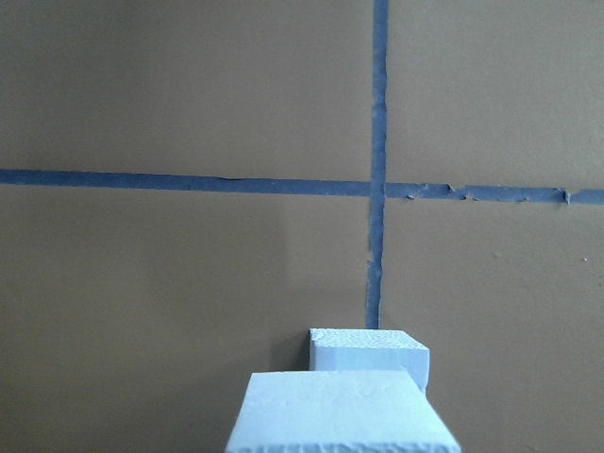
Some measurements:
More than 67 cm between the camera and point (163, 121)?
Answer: no
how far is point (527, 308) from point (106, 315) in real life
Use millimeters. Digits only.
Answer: 272
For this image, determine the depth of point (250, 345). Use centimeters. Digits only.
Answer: 28.1
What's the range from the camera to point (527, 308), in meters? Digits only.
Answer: 0.288
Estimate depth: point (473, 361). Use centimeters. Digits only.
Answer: 28.5
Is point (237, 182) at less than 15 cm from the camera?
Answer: no
